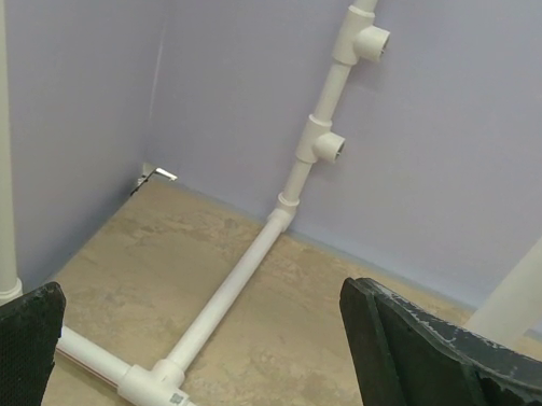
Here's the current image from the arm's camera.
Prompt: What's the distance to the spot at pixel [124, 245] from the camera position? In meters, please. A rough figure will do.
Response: 0.61 meters

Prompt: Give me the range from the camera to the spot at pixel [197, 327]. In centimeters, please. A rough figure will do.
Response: 52 centimeters

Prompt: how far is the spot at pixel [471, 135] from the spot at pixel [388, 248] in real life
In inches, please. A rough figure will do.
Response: 8 inches

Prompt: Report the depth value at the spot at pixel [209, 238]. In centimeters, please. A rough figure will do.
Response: 67 centimeters

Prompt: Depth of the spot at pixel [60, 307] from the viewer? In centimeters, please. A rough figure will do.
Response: 13 centimeters

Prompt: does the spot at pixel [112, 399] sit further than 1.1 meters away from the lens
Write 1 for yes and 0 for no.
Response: 0

